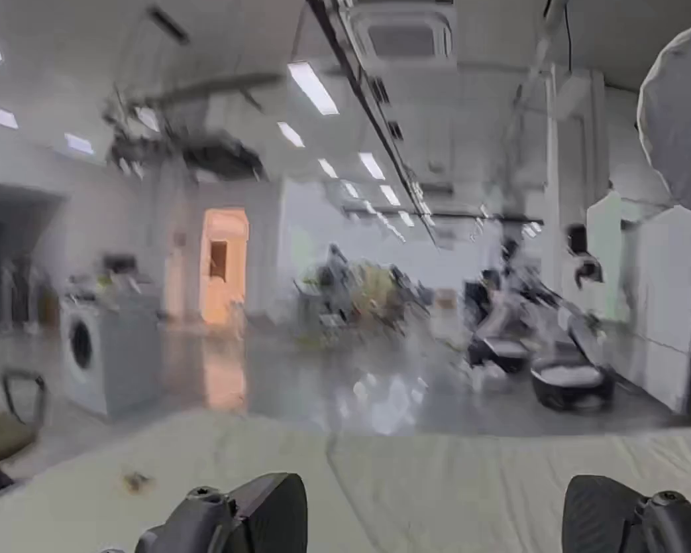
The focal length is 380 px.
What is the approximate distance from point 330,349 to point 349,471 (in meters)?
4.840

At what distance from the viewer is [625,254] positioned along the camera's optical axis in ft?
11.491

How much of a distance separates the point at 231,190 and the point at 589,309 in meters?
7.180

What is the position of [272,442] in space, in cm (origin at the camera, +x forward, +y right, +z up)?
(109.8, -24.5, -50.4)

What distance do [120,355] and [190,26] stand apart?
19.668ft

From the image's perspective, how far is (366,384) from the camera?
12.717 ft

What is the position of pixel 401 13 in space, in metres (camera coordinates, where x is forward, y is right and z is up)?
(2.805, 0.354, 2.314)

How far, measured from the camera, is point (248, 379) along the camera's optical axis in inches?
153.45

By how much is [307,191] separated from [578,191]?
532.9 cm

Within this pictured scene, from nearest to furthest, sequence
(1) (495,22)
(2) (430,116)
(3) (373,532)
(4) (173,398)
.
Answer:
1. (3) (373,532)
2. (4) (173,398)
3. (1) (495,22)
4. (2) (430,116)

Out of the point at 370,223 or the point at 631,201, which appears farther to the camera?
the point at 370,223

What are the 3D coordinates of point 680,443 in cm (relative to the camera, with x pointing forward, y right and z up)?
(80.9, 107.7, -54.8)

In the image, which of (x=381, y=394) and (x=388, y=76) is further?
(x=388, y=76)

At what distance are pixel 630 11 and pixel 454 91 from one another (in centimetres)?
399.2

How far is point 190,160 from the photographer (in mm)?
6993

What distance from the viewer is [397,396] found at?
3396 millimetres

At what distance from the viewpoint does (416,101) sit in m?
7.717

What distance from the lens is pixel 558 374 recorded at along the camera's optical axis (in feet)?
8.790

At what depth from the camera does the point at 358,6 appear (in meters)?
2.862

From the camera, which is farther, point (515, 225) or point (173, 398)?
point (515, 225)

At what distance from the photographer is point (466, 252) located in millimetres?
7444

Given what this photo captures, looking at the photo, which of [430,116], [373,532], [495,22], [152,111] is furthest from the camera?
[430,116]

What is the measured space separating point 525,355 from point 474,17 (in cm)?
515.8
